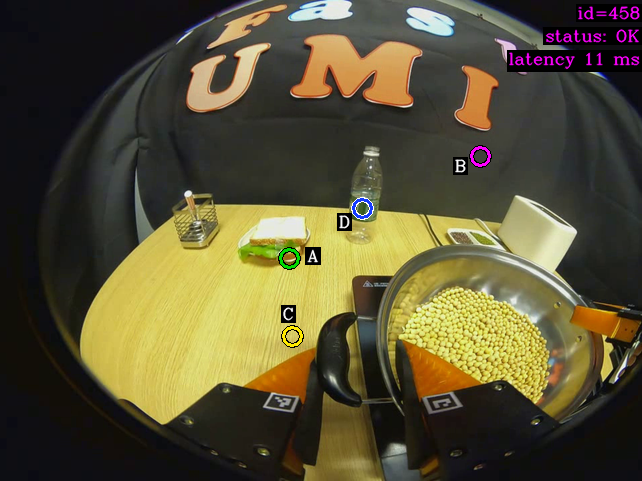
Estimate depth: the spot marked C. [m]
~0.256 m
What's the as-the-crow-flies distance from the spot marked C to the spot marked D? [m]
~0.291 m
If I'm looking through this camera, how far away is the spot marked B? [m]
~0.508 m
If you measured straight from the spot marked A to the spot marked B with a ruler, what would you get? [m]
~0.684 m
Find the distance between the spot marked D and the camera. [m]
~0.408 m
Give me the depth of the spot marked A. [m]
~0.391 m
